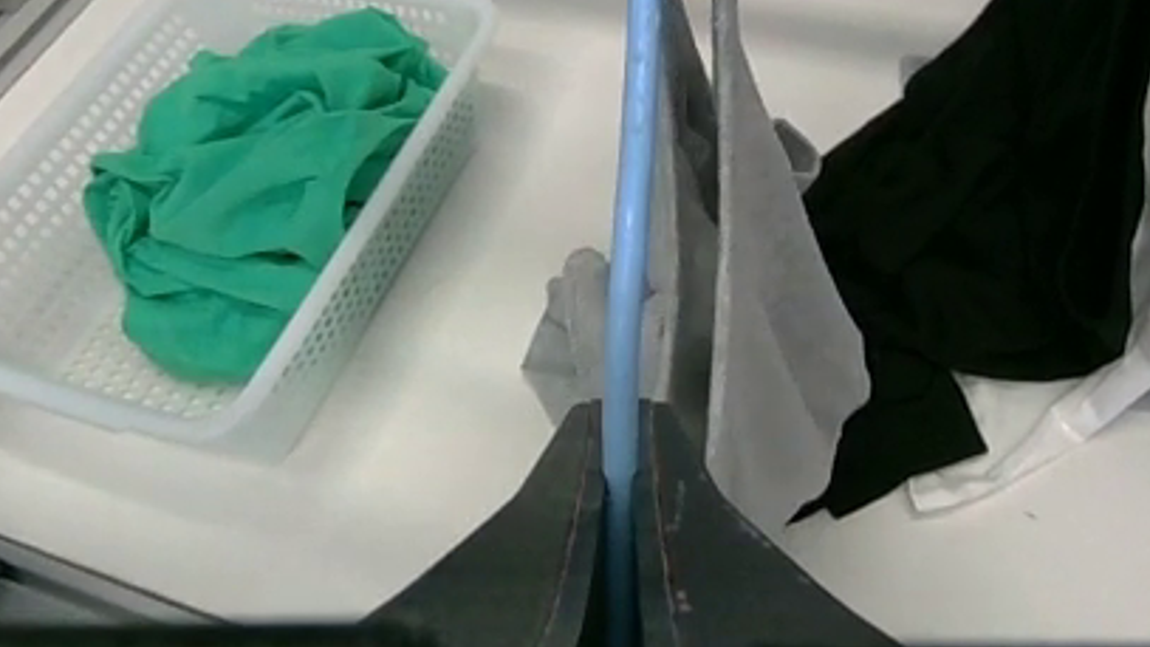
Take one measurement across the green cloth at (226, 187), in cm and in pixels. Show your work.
Physical size ≈ 24.4 cm
Opposite edges: (127, 338), (338, 17)
Size in the image = √((338 - 127)² + (338 - 17)²) = 384 px
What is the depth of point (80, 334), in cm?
72.0
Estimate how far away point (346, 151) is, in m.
0.613
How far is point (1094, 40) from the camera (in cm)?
50.7
